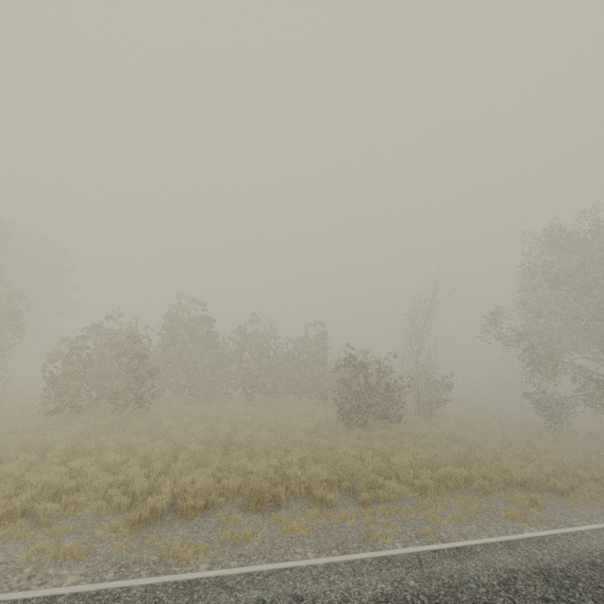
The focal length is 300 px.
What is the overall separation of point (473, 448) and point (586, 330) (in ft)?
33.8

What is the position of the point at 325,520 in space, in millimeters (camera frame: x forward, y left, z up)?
(7203, -551, -5211)

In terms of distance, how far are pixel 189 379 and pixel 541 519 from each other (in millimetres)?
19697

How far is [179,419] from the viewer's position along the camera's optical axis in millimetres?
14945

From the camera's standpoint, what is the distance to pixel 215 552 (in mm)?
5715

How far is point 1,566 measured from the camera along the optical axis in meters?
4.92

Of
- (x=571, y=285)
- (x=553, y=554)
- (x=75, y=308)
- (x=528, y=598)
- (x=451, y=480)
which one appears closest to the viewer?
(x=528, y=598)

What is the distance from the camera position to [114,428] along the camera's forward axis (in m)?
12.5

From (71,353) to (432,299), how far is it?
22.6m

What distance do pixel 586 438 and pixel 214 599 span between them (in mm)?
24141

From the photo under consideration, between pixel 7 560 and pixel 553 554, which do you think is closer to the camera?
pixel 7 560

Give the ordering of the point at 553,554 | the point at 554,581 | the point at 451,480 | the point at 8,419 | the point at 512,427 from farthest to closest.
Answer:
1. the point at 512,427
2. the point at 8,419
3. the point at 451,480
4. the point at 553,554
5. the point at 554,581

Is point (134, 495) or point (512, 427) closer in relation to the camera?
point (134, 495)

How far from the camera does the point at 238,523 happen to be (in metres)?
6.75

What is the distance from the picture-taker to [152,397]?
52.3 ft

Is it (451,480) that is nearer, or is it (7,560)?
(7,560)

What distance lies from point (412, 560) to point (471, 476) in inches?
256

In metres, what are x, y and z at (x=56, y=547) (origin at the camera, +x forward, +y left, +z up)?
(5.48, 4.46, -4.46)

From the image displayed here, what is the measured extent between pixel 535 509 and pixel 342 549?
253 inches

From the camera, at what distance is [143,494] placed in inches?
300

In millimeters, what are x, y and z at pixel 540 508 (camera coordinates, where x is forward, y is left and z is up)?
(8930, -7046, -6097)

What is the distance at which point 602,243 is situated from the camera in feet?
54.8

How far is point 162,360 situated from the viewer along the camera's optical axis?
20.3 meters
